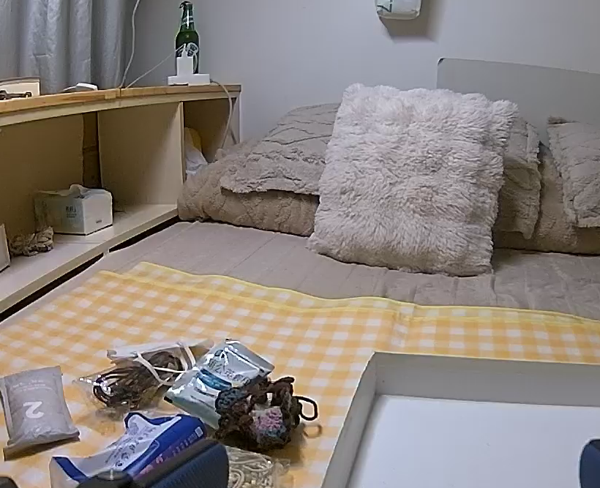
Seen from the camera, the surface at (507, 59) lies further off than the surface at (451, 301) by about 1.6 ft.
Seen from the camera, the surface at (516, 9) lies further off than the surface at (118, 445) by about 2.9 ft.
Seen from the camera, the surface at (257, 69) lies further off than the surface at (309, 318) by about 2.5 ft.
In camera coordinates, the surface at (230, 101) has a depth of 4.8 ft.
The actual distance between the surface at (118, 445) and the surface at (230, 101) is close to 4.0 ft.
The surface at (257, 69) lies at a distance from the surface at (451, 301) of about 3.2 ft.
